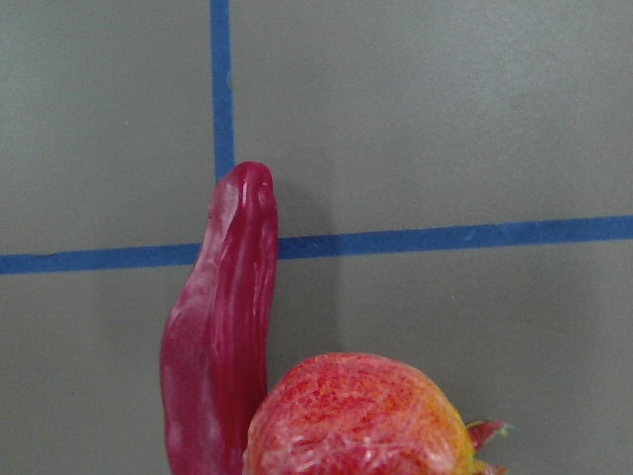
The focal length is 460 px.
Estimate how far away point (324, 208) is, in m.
0.209
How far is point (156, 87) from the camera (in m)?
0.229
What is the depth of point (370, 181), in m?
0.207
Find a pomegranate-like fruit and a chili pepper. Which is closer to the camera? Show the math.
Pomegranate-like fruit: pixel (357, 417), depth ~ 13.5 cm
Chili pepper: pixel (221, 327), depth ~ 17.8 cm
Compare the depths: 13.5 < 17.8
Closer to the camera: pomegranate-like fruit
